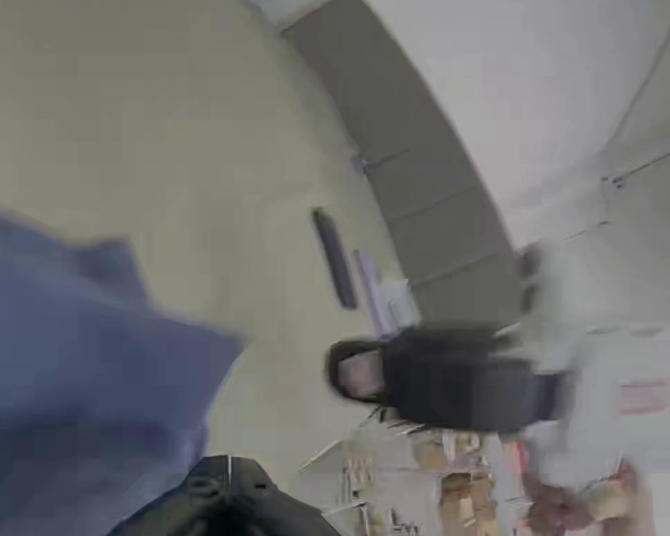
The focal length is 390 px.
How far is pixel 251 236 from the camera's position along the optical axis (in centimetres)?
35.1

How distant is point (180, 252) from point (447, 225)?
2.590ft

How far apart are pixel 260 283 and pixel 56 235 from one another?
0.654ft

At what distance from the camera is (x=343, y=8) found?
1126 millimetres

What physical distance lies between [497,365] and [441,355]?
0.029 metres

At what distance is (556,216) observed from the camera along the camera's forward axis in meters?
4.477

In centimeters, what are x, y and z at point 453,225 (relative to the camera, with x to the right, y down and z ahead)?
(28.8, -10.2, 92.9)

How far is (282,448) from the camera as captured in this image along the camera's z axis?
279mm

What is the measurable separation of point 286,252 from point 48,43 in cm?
30.0

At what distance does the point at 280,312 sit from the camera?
0.354m

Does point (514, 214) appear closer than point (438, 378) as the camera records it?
No

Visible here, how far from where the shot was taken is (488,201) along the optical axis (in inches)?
36.23

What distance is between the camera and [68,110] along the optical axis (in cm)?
18.1

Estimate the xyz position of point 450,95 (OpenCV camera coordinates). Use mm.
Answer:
(689, -962, 2068)

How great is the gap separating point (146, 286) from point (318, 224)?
14.63 inches

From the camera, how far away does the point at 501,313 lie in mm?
868

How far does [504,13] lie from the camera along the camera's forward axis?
5.024 feet

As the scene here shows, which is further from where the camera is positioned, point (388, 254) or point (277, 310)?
point (388, 254)

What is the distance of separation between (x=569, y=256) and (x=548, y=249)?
0.012 meters

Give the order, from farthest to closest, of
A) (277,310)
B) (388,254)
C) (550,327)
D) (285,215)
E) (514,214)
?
1. (514,214)
2. (388,254)
3. (285,215)
4. (277,310)
5. (550,327)

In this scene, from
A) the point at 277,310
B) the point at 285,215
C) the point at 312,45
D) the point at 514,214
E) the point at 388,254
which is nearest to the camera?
the point at 277,310

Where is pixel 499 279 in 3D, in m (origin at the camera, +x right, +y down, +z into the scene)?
(0.387, 0.022, 0.883)

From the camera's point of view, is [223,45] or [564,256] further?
[223,45]
